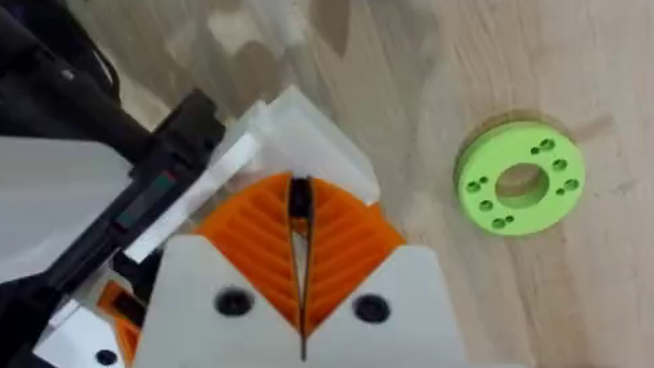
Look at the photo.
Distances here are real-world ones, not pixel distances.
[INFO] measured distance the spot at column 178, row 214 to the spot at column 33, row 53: 9cm
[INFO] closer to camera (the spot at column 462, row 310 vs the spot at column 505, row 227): the spot at column 505, row 227
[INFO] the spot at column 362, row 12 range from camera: 34cm
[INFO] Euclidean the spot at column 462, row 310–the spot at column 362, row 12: 28cm
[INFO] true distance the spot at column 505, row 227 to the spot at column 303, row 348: 31cm
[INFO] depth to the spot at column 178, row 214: 18cm
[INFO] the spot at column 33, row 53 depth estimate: 19cm
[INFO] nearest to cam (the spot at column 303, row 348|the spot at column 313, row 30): the spot at column 303, row 348
